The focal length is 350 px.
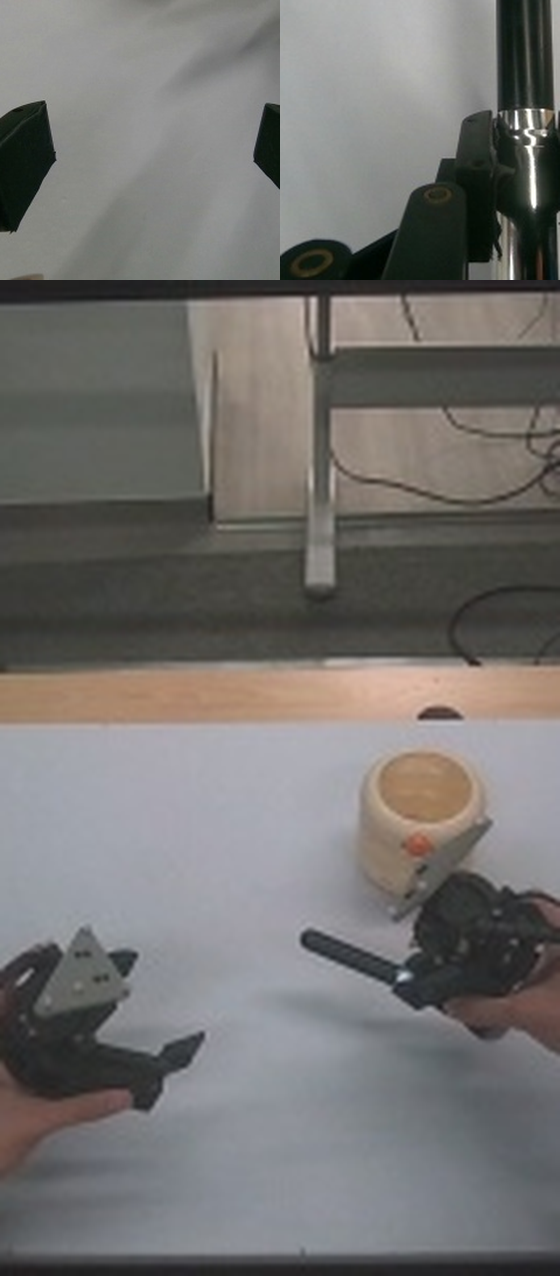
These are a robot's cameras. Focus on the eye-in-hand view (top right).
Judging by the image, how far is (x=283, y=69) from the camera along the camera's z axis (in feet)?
0.618

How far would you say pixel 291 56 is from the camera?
0.617 feet

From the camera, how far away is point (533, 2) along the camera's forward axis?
89 millimetres

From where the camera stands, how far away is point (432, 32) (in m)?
0.173

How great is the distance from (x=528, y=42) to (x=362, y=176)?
0.359 feet

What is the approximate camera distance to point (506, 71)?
0.092 metres

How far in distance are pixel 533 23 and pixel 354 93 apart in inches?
4.28

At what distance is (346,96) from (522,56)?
0.358ft

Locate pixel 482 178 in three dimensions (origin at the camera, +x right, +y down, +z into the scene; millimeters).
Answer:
(14, 9, 76)

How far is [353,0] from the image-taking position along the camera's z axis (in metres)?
0.184

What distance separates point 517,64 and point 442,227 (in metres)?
0.049

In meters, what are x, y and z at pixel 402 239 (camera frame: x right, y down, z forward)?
(-0.003, 0.017, 0.063)

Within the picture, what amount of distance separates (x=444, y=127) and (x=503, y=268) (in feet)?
0.286

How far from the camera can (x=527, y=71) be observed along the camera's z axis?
89mm

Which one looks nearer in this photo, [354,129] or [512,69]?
[512,69]

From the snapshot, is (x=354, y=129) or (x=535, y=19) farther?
(x=354, y=129)

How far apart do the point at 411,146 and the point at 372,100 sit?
30 millimetres

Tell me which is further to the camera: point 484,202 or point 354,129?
point 354,129

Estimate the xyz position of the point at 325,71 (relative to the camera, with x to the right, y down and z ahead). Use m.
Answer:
(-0.045, -0.034, 0.183)

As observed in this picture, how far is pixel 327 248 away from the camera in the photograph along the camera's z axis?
0.221 ft

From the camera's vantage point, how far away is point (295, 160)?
7.16 inches
